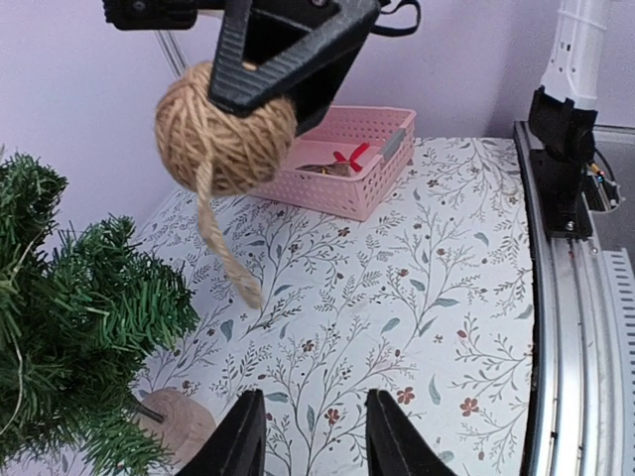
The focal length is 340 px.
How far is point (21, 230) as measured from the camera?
13.7 cm

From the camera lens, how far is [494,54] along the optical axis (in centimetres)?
48.7

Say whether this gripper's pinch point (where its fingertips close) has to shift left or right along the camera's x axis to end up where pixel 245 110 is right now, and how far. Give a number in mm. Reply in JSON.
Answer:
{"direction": "left", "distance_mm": 23}

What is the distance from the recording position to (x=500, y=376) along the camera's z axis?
27.2 cm

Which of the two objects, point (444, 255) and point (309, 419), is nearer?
point (309, 419)

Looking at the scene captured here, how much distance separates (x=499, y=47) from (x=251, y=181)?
0.589m

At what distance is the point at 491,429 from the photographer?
0.784 feet

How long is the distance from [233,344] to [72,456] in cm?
29.8

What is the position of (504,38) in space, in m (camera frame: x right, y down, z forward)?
(0.331, -0.340, 0.459)

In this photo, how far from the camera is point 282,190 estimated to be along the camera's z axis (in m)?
0.543

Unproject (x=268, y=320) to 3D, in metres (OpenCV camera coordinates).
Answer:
(-0.057, 0.108, 0.405)

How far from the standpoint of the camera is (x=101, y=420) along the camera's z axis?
16.1 centimetres

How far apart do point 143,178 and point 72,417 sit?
2.028ft

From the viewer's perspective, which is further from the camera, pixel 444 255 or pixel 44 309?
pixel 444 255

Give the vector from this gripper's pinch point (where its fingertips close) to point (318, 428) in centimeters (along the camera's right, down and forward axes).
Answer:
(0.4, 13.7, 19.6)

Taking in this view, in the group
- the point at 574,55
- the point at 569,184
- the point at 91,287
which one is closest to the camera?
the point at 91,287

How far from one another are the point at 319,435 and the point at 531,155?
20.17 inches

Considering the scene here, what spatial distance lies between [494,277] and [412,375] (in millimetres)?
151

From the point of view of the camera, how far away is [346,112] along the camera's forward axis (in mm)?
605

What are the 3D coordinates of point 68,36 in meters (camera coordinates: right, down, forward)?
(-0.482, -0.387, 0.464)

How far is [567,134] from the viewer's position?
307mm

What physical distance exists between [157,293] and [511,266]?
36.9 centimetres

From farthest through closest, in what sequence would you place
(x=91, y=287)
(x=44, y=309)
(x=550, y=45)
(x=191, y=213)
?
(x=191, y=213), (x=550, y=45), (x=91, y=287), (x=44, y=309)

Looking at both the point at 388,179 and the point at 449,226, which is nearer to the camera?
the point at 449,226

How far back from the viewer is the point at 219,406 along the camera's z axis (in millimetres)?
334

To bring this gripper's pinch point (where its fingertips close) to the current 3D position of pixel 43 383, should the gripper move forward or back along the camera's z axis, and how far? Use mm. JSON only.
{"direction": "forward", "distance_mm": 24}

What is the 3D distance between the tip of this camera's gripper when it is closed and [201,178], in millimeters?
80
